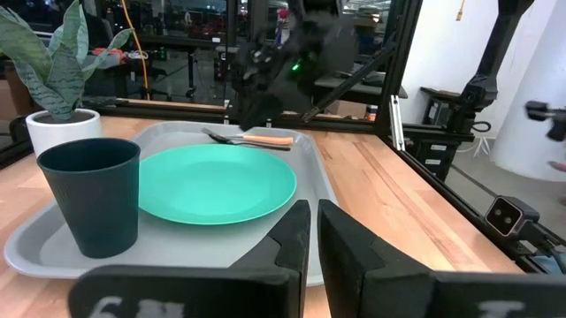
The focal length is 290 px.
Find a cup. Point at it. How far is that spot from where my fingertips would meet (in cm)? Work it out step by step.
Where the fingertips would meet: pixel (312, 212), depth: about 11.0 cm
Cup: pixel (93, 215), depth: about 26.5 cm
Forward = object depth - fingertip depth = 26.5 - 11.0 = 15.5 cm
Right of the fingertips: about -19.0 cm
Down from the fingertips: about 3.0 cm
Distance = sqrt(forward^2 + right^2 + down^2) = sqrt(15.5^2 + (-19.0)^2 + 3.0^2) = 24.7 cm
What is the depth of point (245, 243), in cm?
34.0
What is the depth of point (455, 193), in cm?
51.2
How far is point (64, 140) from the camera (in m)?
0.432
